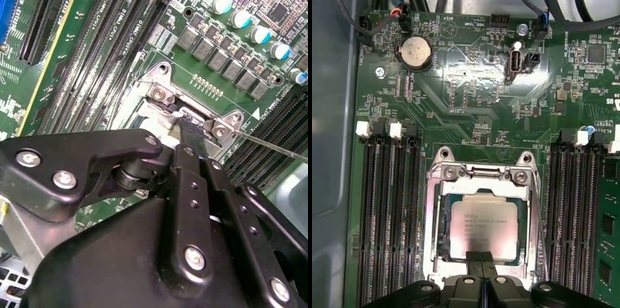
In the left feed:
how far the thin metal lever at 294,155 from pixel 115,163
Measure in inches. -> Approximately 3.2in.
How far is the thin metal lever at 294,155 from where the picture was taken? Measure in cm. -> Approximately 11.3cm.
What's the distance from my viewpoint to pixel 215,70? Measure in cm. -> Approximately 14.1cm.
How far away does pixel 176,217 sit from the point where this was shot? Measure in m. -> Approximately 0.074m.
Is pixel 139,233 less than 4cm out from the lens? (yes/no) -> No.
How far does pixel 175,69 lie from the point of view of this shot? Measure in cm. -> Approximately 14.9cm.
